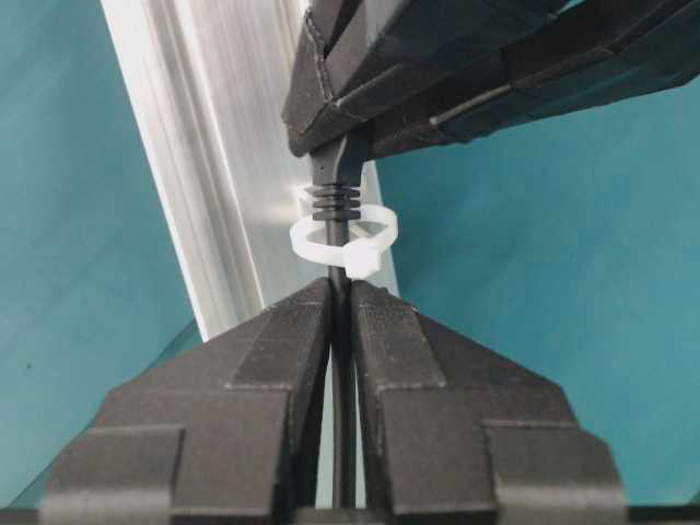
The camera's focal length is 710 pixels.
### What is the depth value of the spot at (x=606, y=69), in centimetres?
The depth is 11.5 cm.

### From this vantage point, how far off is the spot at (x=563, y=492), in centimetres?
7.8 cm, roughly.

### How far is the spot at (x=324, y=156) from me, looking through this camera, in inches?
Around 5.5 in.

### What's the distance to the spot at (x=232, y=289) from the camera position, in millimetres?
Looks like 199 mm.

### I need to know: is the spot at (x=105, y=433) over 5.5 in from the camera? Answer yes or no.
No.

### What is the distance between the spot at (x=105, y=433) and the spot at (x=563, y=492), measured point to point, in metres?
Close to 0.052 m.

